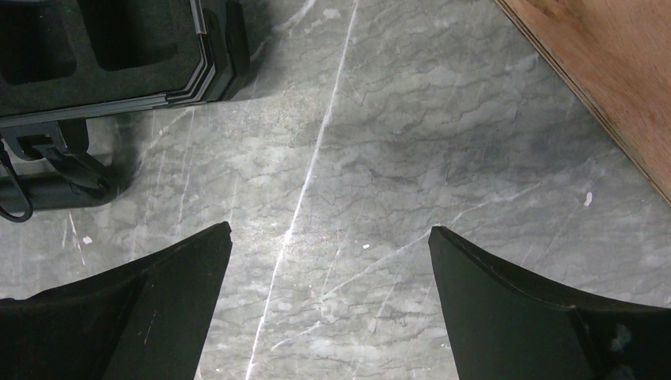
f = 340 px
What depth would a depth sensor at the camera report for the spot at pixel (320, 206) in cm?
Around 21.5 cm.

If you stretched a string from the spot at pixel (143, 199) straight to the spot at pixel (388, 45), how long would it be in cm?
Around 18.6 cm.

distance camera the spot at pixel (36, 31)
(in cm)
Around 17.6 cm.

